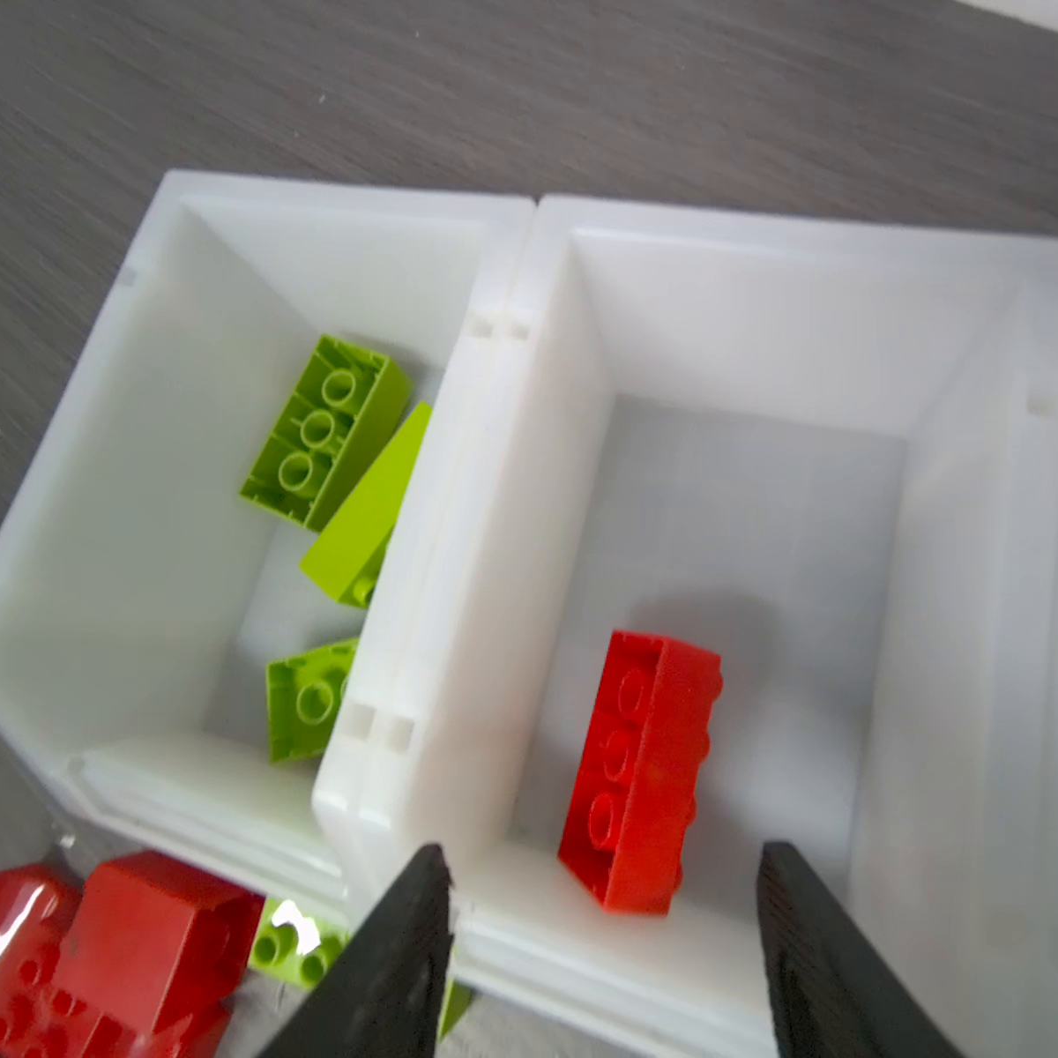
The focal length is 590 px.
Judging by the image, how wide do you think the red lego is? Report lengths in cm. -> 3.2 cm
